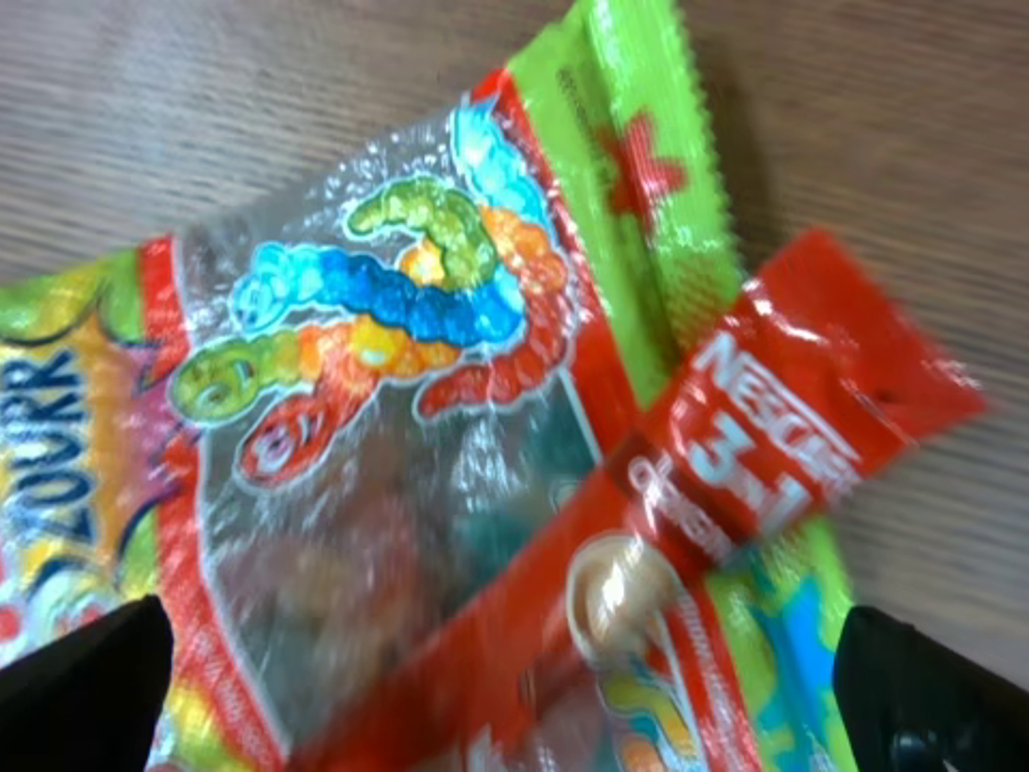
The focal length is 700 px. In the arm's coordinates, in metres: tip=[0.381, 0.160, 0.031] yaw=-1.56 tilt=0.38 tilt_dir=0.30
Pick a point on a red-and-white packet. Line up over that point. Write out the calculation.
Red-and-white packet: pixel (815, 387)
Where the gripper would land: (506, 618)
Offset right in the picture ~ 0.041 m
Offset up in the picture ~ 0.035 m
Picture right, in the arm's axes = (cos(yaw), sin(yaw)) = (cos(-1.56), sin(-1.56)) = (0.011, -1.000)
Picture up, in the arm's axes = (-sin(yaw), cos(yaw)) = (1.000, 0.011)
Move = offset right * picture right + offset up * picture up = 0.041 * (0.011, -1.000) + 0.035 * (1.000, 0.011) = (0.035, -0.041) m
Goal = tip + move = (0.381, 0.160) + (0.035, -0.041) = (0.416, 0.119) m
Distance to move = sqrt(0.035**2 + (-0.041)**2) = 0.054 m
Already lined up (within 0.02 m)? 0.054 >= 0.02, so no
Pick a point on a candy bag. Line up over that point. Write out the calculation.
Candy bag: pixel (262, 421)
Where the gripper would land: (506, 618)
Offset right in the picture ~ -0.042 m
Offset up in the picture ~ 0.026 m
Picture right, in the arm's axes = (cos(yaw), sin(yaw)) = (cos(-1.56), sin(-1.56)) = (0.011, -1.000)
Picture up, in the arm's axes = (-sin(yaw), cos(yaw)) = (1.000, 0.011)
Move = offset right * picture right + offset up * picture up = -0.042 * (0.011, -1.000) + 0.026 * (1.000, 0.011) = (0.026, 0.042) m
Goal = tip + move = (0.381, 0.160) + (0.026, 0.042) = (0.407, 0.202) m
Distance to move = sqrt(0.026**2 + 0.042**2) = 0.049 m
Already lined up (within 0.02 m)? 0.049 >= 0.02, so no
